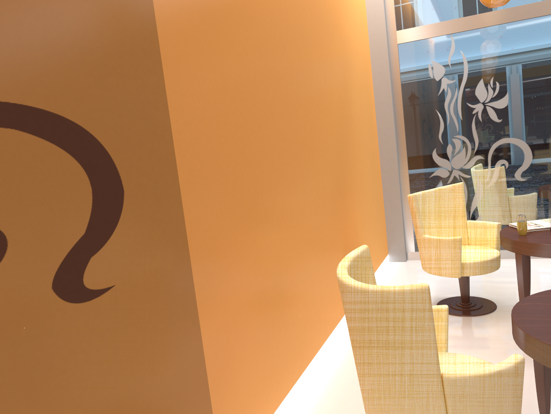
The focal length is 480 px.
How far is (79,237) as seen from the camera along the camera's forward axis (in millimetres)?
1442

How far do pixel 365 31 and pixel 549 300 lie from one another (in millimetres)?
3862

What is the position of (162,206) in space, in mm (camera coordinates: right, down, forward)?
(-431, -1, 1817)

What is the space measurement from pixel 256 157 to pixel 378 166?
3.16 metres

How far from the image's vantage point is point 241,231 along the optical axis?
2387 mm

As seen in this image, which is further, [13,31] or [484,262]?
[484,262]

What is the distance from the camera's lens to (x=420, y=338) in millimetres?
1645

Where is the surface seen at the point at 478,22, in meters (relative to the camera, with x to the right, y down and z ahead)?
(2.13, -1.93, 5.02)

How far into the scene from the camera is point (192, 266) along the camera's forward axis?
1.98 metres

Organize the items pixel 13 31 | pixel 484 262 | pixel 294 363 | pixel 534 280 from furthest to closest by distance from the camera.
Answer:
1. pixel 534 280
2. pixel 484 262
3. pixel 294 363
4. pixel 13 31

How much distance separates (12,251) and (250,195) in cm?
138

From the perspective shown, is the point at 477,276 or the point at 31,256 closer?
the point at 31,256

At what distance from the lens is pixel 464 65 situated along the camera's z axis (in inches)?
203

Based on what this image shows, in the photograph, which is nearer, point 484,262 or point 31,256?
point 31,256

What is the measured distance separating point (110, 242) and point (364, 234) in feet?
11.2

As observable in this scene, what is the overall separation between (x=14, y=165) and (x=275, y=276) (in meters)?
1.69

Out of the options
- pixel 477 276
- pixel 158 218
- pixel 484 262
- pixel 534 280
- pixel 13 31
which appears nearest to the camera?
pixel 13 31

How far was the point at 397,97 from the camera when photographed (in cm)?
547

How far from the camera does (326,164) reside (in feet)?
12.2

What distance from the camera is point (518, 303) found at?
2.22 metres

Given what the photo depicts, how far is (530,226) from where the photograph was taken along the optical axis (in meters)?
3.63

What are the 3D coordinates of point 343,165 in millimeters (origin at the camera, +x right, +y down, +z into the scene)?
(593, -358, 4154)

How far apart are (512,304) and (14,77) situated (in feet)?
13.1
